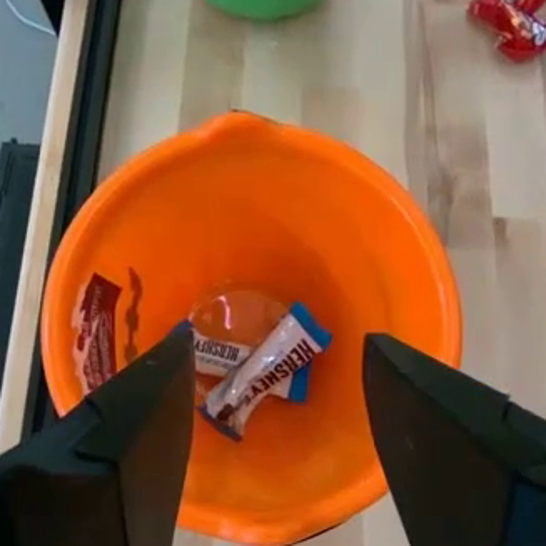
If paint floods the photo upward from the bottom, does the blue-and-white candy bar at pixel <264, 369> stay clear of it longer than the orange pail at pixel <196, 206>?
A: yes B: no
B
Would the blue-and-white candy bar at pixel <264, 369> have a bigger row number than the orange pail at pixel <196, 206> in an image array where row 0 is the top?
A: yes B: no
A
